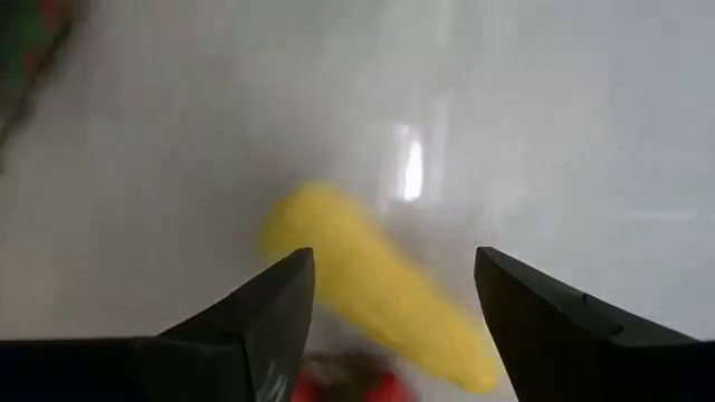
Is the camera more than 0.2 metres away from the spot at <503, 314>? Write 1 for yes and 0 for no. 0
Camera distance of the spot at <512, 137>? Roughly 18.1 centimetres.
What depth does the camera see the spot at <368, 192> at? Looks like 17.7 centimetres.
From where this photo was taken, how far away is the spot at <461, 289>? Around 18.2 centimetres.
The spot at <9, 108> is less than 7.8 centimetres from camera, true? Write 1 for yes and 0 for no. 0
